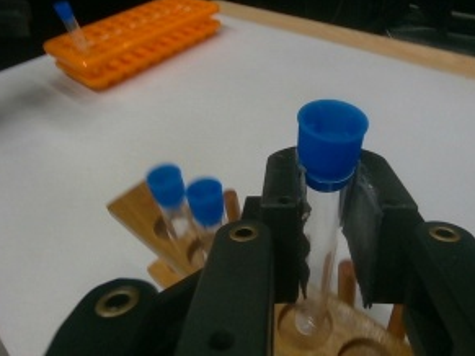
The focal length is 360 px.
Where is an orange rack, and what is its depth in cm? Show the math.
Pixel: (137, 36)
Edges: (61, 70), (218, 10)
Span in pixels = √((218 − 61)² + (70 − 10)²) = 168 px
Real span ≈ 24.9 cm
Distance = focal length × real span / span in pixels = 360 × 24.9 / 168 = 53.4 cm
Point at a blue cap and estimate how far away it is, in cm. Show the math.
Pixel: (203, 191)
Edges: (202, 178), (208, 226)
Span in pixels = √((208 − 202)² + (226 − 178)²) = 48 px
Real span ≈ 2.2 cm
Distance = focal length × real span / span in pixels = 360 × 2.2 / 48 = 16.5 cm
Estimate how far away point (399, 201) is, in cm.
7.7
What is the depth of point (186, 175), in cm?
35.0
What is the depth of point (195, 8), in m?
0.57
